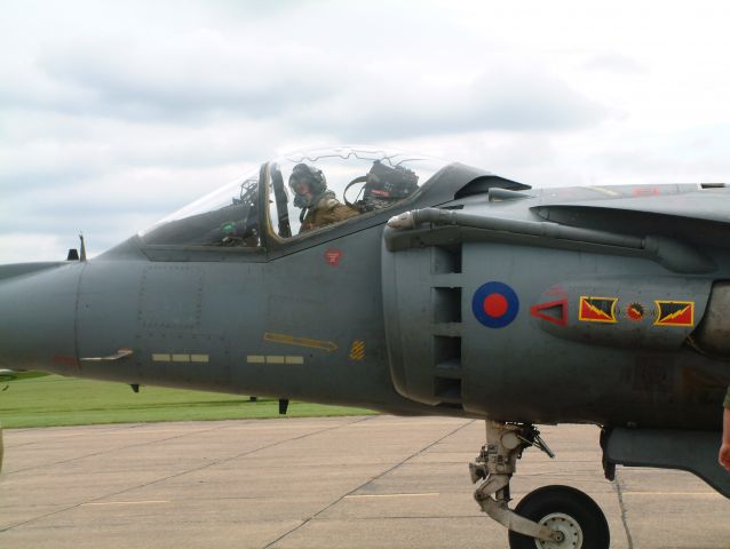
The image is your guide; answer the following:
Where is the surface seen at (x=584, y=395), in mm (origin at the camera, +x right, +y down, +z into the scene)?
(1319, 726, 6453)

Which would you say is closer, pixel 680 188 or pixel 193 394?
pixel 680 188

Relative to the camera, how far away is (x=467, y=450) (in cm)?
1488

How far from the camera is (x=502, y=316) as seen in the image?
6316 millimetres

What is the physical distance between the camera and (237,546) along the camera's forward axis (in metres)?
8.82

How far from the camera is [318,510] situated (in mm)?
10508

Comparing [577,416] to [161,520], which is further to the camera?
[161,520]

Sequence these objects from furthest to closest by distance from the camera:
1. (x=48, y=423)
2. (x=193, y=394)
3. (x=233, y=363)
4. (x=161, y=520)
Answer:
(x=193, y=394) > (x=48, y=423) > (x=161, y=520) > (x=233, y=363)

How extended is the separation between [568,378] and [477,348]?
0.57 m

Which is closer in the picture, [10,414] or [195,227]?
[195,227]

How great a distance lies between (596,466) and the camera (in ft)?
42.7

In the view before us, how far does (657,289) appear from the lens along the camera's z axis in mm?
6094

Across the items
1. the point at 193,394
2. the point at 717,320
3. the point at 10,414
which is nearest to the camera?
the point at 717,320

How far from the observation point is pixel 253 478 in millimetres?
13062

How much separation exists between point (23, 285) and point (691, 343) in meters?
4.47

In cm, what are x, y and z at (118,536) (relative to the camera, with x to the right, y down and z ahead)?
(-221, 235, 961)

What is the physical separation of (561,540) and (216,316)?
2.70 meters

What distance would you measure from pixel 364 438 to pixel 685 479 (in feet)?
20.6

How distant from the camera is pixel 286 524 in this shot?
9812mm

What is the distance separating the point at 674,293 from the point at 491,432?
5.78 ft

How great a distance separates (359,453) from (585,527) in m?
8.25

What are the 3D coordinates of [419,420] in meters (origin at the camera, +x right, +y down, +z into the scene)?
(1.02, 2.73, 20.08)

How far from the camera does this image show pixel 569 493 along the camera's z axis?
7.04 meters
